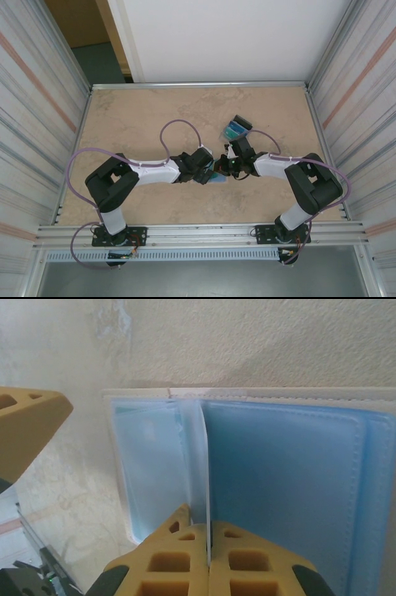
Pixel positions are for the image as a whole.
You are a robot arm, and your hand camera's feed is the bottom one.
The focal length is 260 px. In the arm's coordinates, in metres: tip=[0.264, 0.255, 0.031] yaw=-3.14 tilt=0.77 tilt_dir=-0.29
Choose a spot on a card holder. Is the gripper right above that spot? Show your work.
Card holder: at (296, 482)
Going straight down, the gripper lands at: (241, 515)
Offset right in the image: about 0.022 m
Offset up in the image: about 0.021 m
Image right, in the arm's axes = (cos(yaw), sin(yaw)) = (cos(-3.14), sin(-3.14)) = (-1.000, -0.002)
Image up, in the arm's axes = (-sin(yaw), cos(yaw)) = (0.002, -1.000)
Move = offset right * image right + offset up * image up = 0.022 * (-1.000, -0.002) + 0.021 * (0.002, -1.000) = (-0.022, -0.021) m
Target = tip + move = (0.264, 0.255) + (-0.022, -0.021) = (0.242, 0.234) m
Length of the move = sqrt((-0.022)^2 + (-0.021)^2) = 0.030 m
Lined up (within 0.02 m)? 0.030 >= 0.02, so no
